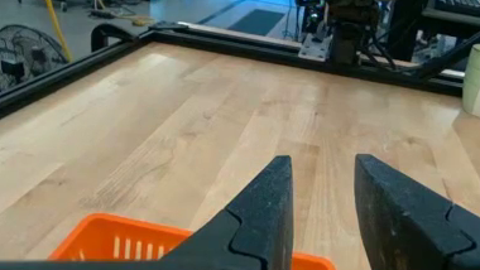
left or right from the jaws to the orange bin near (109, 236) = left
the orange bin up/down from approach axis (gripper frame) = 4.3 in down
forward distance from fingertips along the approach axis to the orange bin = 4.2 in
